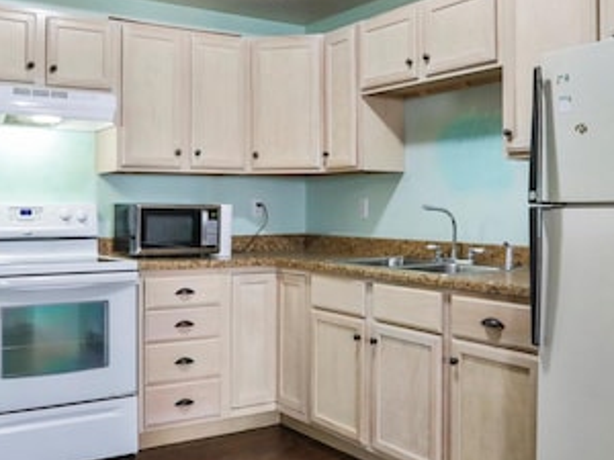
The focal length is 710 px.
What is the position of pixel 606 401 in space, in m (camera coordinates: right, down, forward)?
(0.87, 0.50, 2.13)

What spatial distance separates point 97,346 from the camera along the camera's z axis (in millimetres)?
3305

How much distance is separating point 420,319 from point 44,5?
263cm

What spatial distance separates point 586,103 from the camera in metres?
2.18

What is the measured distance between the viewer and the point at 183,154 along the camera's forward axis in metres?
3.89

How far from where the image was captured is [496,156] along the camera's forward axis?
3420 millimetres

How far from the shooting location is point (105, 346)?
3307 millimetres

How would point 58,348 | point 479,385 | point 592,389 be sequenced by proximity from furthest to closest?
point 58,348 > point 479,385 > point 592,389

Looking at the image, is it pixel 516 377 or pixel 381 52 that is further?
pixel 381 52

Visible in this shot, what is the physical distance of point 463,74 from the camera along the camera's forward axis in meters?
3.21

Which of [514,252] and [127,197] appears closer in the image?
[514,252]

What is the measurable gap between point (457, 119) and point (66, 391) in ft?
7.56

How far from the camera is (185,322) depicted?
11.7 feet

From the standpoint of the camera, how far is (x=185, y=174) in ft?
13.4

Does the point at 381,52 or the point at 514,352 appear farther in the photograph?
the point at 381,52

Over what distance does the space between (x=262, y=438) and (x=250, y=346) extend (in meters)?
0.48

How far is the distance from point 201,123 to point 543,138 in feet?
7.02

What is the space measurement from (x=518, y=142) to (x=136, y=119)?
1.95 m

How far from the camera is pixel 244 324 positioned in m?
3.75

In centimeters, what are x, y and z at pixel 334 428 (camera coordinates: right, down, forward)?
(13, 95, 340)

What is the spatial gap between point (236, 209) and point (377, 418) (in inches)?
71.1

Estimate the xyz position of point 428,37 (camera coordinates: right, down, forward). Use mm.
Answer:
(557, -887, 3334)

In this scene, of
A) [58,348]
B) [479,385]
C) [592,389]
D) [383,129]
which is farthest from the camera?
[383,129]
